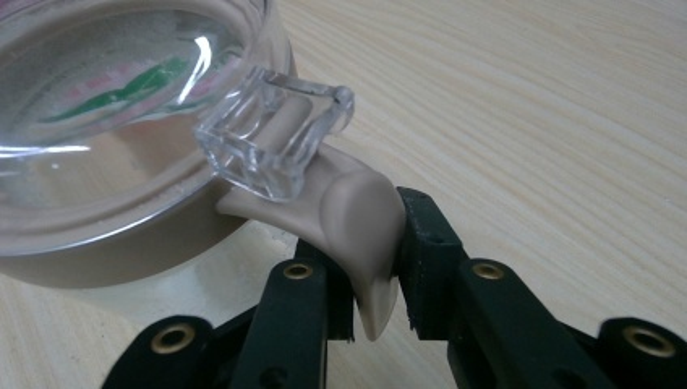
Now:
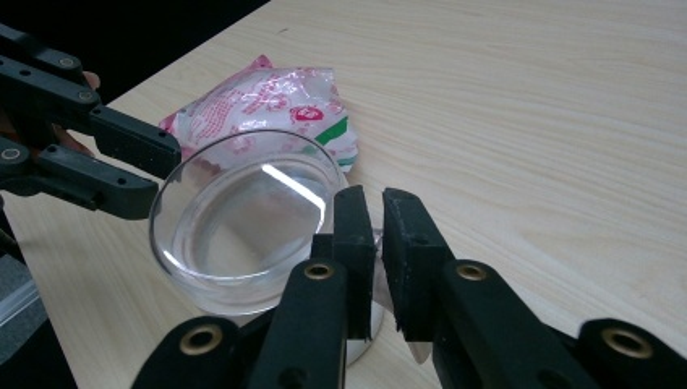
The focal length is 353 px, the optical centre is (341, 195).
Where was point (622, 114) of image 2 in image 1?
[632, 120]
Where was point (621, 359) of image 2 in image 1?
on the gripper
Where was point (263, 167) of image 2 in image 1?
out of view
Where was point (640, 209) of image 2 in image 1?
[623, 270]
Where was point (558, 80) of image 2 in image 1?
[559, 53]
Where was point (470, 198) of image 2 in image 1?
hidden
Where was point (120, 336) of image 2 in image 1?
out of view
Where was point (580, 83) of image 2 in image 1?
[587, 64]
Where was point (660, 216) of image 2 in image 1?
[647, 286]
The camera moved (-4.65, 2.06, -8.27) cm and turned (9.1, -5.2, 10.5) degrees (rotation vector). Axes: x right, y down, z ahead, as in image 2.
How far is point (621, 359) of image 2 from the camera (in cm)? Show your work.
Same point in image 1: it moves with the camera, so can't triangulate
Estimated depth ≈ 5.2 cm
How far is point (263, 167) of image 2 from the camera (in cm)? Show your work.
Same point in image 1: out of view, so can't triangulate
Estimated depth ≈ 16.4 cm
